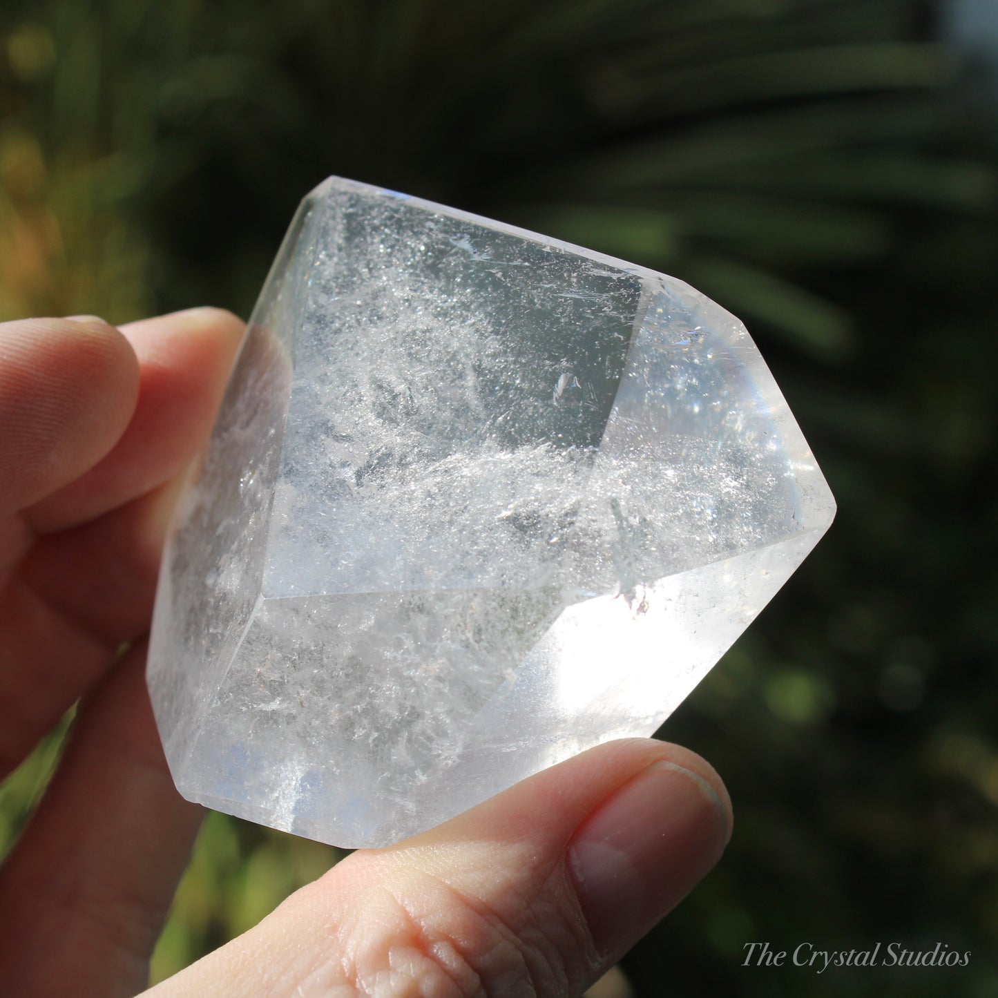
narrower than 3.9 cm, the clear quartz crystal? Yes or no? No
